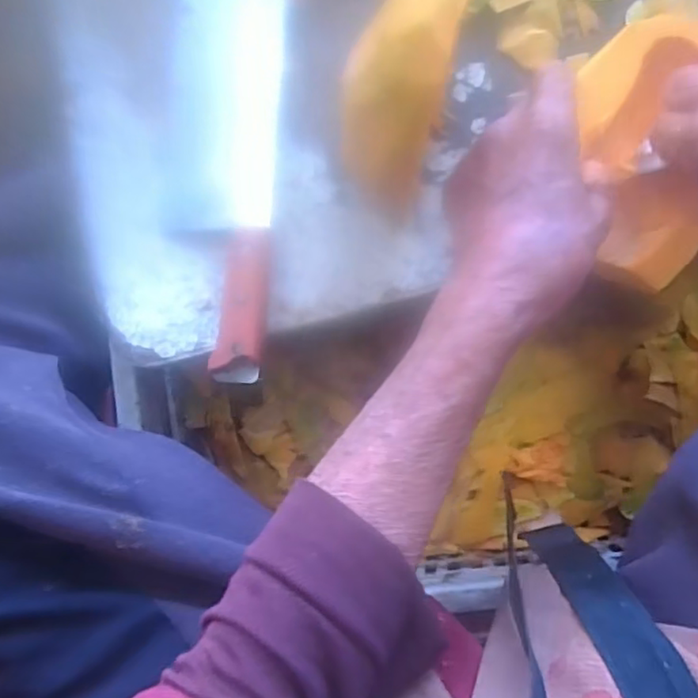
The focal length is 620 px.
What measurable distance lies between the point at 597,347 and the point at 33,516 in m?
0.382

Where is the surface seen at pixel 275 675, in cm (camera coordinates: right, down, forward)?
(-2.9, 12.8, 24.4)

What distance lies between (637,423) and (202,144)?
370 mm

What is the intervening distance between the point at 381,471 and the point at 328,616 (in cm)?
6.3

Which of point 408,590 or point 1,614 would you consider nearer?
point 408,590

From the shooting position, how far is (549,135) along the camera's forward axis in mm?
283

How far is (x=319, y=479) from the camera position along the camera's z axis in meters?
0.283

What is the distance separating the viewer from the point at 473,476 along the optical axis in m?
0.457

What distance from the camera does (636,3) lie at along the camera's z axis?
38.5 centimetres

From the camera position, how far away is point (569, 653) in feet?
0.937

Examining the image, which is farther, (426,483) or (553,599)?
(553,599)

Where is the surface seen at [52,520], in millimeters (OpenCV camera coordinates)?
(-137, 80, 293)

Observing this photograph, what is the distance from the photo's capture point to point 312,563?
0.861 ft

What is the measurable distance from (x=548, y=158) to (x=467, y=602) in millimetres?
267

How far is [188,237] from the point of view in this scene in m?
0.403

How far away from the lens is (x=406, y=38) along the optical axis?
26.8 cm

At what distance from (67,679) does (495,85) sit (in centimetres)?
40.7

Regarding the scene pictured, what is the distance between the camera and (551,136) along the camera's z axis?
283 mm

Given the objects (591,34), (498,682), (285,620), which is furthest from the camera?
(591,34)

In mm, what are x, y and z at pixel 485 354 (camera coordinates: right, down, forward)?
(61, 2, 274)

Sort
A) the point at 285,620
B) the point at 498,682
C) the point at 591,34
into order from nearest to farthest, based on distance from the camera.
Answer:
the point at 285,620 → the point at 498,682 → the point at 591,34

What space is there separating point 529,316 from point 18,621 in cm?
28.2

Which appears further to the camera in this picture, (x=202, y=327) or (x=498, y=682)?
(x=202, y=327)
